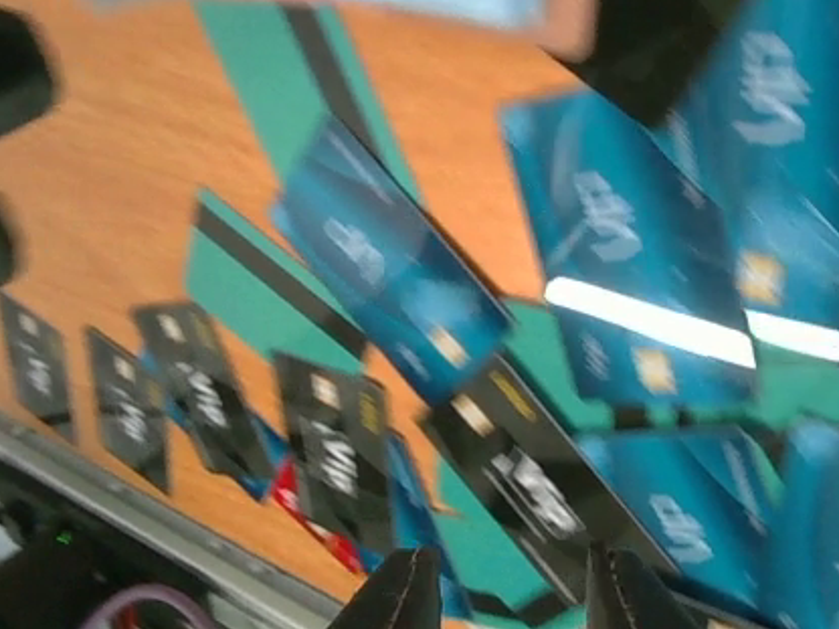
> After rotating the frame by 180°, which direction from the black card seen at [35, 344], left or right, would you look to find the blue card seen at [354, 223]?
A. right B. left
B
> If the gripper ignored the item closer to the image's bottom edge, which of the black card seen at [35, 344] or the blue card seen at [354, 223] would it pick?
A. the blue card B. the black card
A
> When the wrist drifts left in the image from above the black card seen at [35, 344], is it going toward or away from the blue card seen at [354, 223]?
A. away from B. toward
A
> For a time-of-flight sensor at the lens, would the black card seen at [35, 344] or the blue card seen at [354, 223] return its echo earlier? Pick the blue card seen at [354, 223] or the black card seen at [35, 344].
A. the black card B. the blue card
B
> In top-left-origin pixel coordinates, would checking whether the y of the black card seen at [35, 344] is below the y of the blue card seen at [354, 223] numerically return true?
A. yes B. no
B
